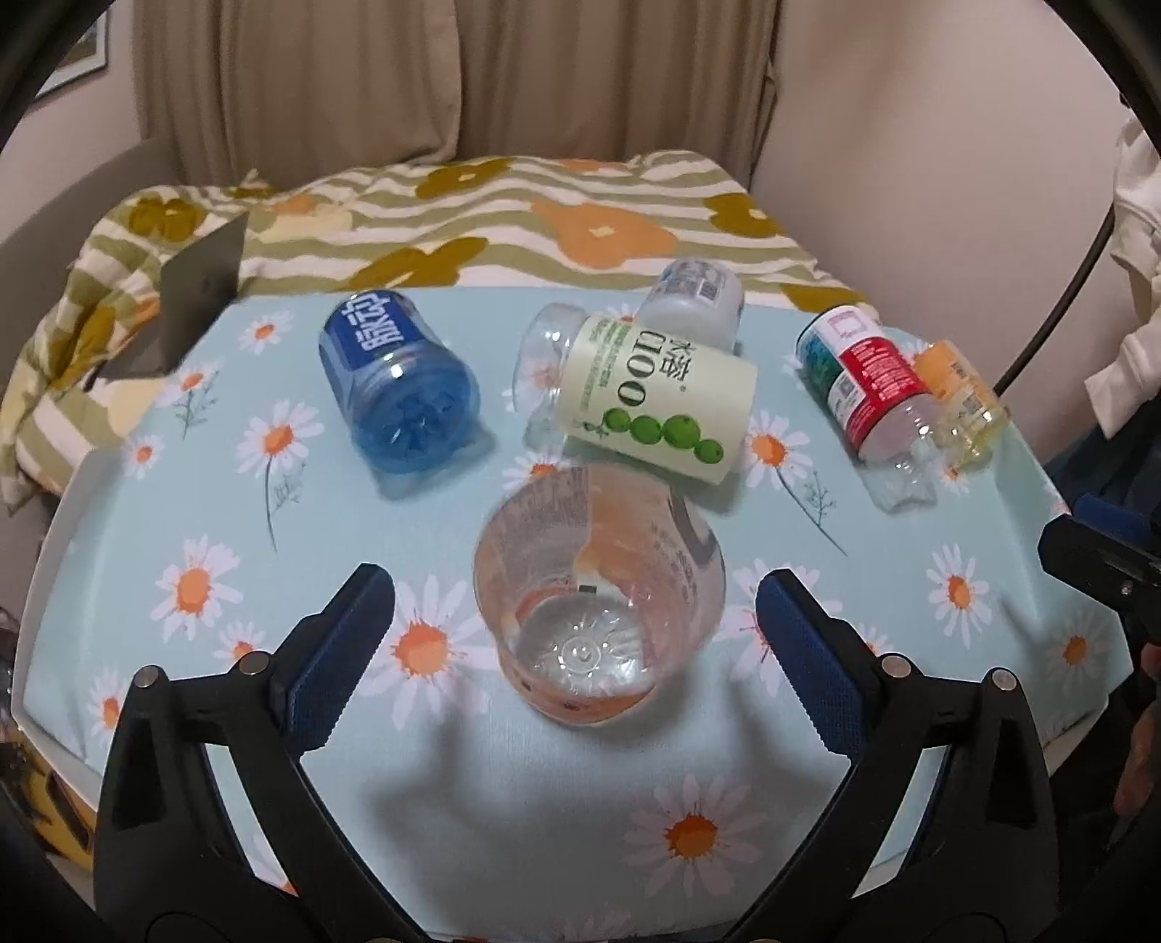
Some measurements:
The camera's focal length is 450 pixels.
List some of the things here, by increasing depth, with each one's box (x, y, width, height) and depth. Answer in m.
1. blue plastic bottle: [319, 289, 160, 185]; 0.184 m
2. green white plastic bottle: [513, 304, 244, 180]; 0.187 m
3. clear plastic bottle: [797, 305, 146, 206]; 0.209 m
4. clear plastic bottle: [634, 259, 110, 94]; 0.229 m
5. floral striped blanket: [0, 151, 863, 360]; 0.745 m

